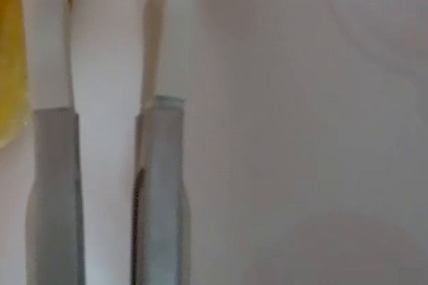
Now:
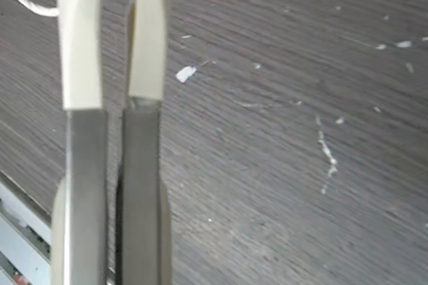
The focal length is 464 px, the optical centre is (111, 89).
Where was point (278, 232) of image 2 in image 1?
out of view
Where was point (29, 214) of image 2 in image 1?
out of view
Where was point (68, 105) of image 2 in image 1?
moved
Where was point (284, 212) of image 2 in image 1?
out of view
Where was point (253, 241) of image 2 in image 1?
out of view
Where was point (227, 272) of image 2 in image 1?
out of view
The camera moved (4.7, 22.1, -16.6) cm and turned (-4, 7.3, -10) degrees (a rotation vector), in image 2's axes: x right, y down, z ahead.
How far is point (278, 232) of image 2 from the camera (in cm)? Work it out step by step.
In image 1: out of view, so can't triangulate
Depth ≈ 21.6 cm
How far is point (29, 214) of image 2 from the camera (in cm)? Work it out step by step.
In image 1: out of view, so can't triangulate
Depth ≈ 31.0 cm
